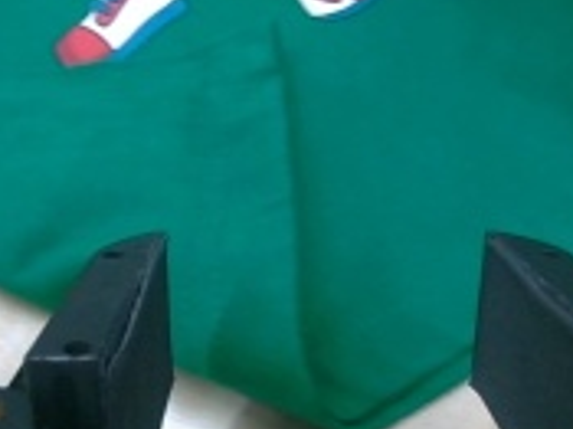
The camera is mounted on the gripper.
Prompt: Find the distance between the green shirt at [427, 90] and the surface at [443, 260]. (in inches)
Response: Looks like 2.1 inches.

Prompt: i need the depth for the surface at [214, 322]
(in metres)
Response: Somewhere near 0.144 metres.

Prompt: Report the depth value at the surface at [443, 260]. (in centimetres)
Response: That's 15.6 centimetres.

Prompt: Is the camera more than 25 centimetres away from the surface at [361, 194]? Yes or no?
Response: No

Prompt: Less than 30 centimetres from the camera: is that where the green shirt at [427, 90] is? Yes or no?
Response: Yes

